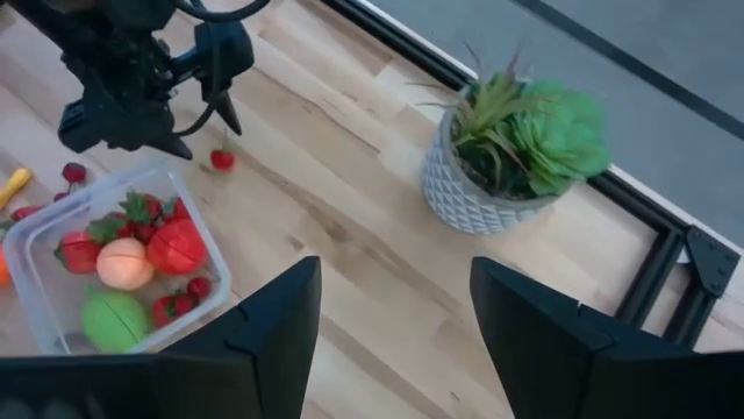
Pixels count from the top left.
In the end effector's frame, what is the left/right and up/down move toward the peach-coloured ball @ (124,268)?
left 24.7 centimeters and down 12.6 centimeters

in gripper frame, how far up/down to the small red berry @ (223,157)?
down 4.3 centimeters

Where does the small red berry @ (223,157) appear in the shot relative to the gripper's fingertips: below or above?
above

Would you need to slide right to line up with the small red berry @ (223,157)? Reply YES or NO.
NO

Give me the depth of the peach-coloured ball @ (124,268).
36.3 centimeters

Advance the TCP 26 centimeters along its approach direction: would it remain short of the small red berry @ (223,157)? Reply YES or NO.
YES

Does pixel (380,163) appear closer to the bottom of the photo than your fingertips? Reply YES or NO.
NO

